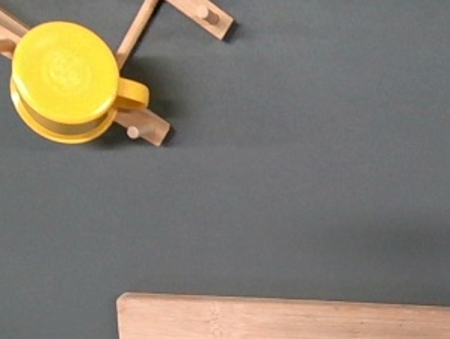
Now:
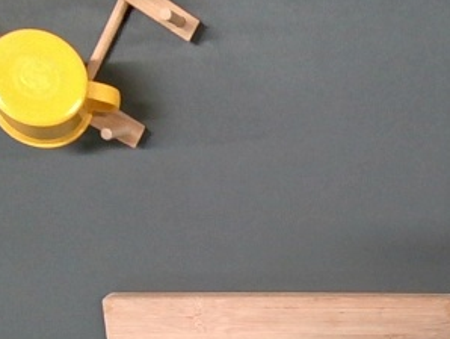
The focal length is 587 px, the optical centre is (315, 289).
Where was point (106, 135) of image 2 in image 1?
[133, 134]
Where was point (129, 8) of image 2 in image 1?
[160, 1]
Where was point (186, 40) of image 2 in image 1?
[218, 37]
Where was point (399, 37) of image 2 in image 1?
[437, 46]
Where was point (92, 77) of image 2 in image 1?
[120, 73]
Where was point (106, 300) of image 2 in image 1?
[120, 300]
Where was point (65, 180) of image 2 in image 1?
[84, 176]
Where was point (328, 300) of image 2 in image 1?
[349, 310]
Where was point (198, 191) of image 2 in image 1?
[221, 193]
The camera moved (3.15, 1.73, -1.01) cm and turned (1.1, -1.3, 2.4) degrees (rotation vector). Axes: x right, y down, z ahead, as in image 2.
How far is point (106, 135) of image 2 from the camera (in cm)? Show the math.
In image 1: (133, 134)
Lens distortion: small
With the camera's turn undone = (133, 134) rotated by (-1.1, 1.3, -2.4) degrees = (142, 154)
Disparity in x = 142 − 106 = 36 px
Pixels from centre = 142 − 315 = -173 px
Depth = (focal length × move right − pixels from centre × move ahead) / disparity = (587 × 3.15 − (-173) × (-1.01)) / 36 = (1849.05 − 174.73) / 36 = 1674.32 / 36 = 46.5 cm
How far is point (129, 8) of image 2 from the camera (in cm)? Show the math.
In image 1: (160, 1)
Lens distortion: small
With the camera's turn undone = (160, 1) rotated by (-1.1, 1.3, -2.4) degrees = (164, 23)
Disparity in x = 164 − 129 = 35 px
Pixels from centre = 164 − 315 = -151 px
Depth = (focal length × move right − pixels from centre × move ahead) / disparity = (587 × 3.15 − (-151) × (-1.01)) / 35 = (1849.05 − 152.51) / 35 = 1696.54 / 35 = 48.5 cm
